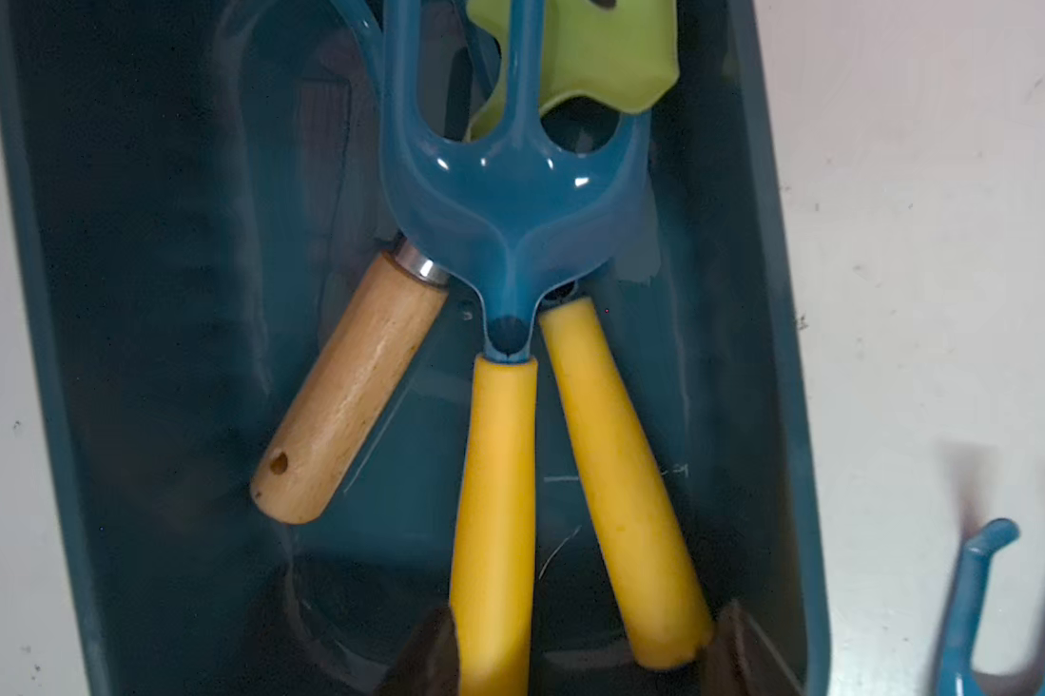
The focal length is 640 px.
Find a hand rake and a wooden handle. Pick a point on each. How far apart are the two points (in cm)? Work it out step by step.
Hand rake: pixel (505, 277), depth ~ 16.7 cm
Wooden handle: pixel (346, 405), depth ~ 18.9 cm
Difference across the image ~ 6.1 cm
Depth difference = 18.9 - 16.7 = 2.2 cm
Straight-line distance = sqrt(difference across the image**2 + depth difference**2) = sqrt(6.1**2 + 2.2**2) = 6.5 cm
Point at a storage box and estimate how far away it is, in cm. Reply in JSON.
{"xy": [101, 239], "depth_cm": 15.2}
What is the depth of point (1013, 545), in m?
0.206
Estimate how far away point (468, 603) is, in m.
0.176
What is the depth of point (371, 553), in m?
0.208
